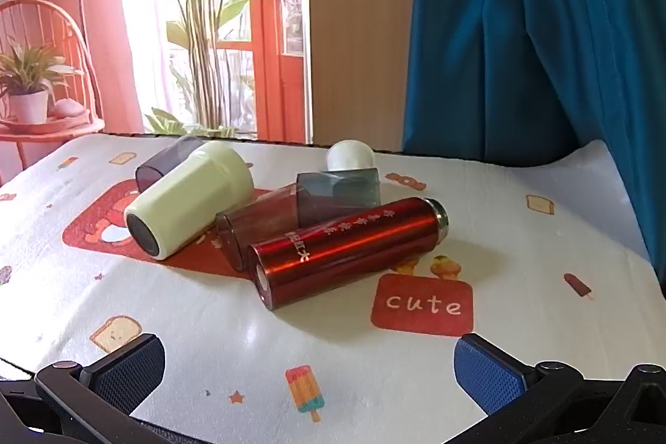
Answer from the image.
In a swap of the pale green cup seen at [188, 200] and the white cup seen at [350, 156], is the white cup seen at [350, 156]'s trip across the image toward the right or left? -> left
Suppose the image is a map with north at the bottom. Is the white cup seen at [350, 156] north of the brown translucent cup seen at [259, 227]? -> no
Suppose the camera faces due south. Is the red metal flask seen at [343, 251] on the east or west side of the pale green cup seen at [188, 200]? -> west
